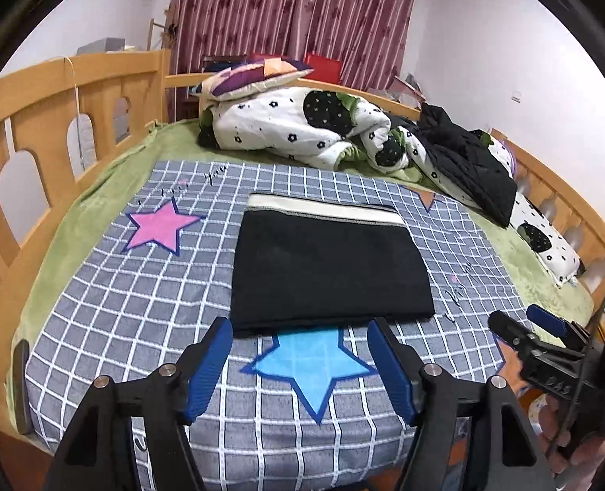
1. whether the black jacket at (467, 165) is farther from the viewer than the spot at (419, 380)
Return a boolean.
True
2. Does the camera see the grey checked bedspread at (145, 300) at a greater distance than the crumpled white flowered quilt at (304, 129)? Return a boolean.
False
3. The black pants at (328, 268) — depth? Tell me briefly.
Depth: 14.7 inches.
